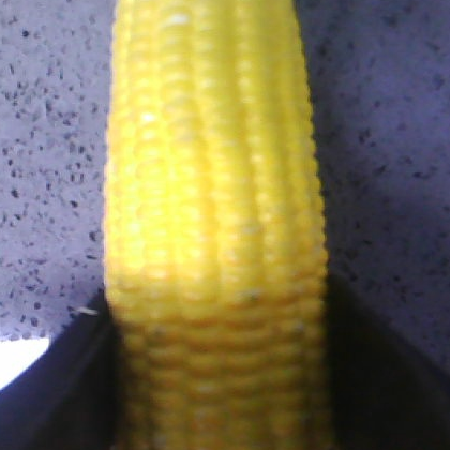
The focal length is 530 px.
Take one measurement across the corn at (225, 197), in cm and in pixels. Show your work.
Real size ≈ 4.4 cm
Edge pixels: (105, 203), (320, 194)
Size in pixels = sqrt((320 - 105)^2 + (203 - 194)^2) = 215 px
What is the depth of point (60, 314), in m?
0.142
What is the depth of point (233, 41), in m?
0.100
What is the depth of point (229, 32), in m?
0.100
